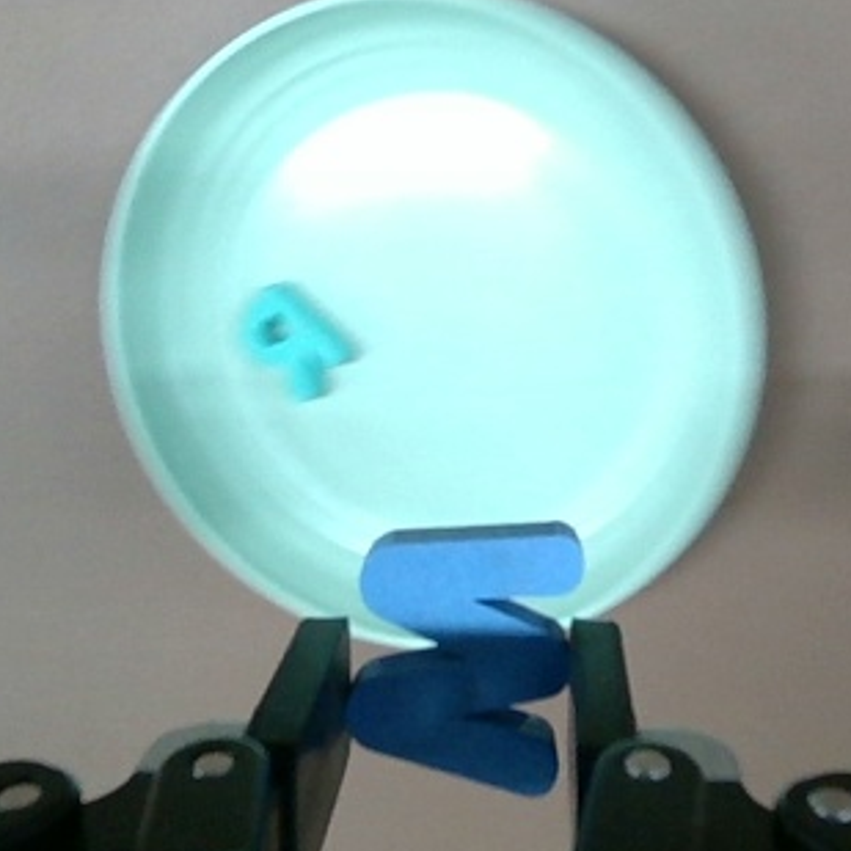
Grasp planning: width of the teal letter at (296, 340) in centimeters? 2.5
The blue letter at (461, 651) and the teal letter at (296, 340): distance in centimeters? 20.7
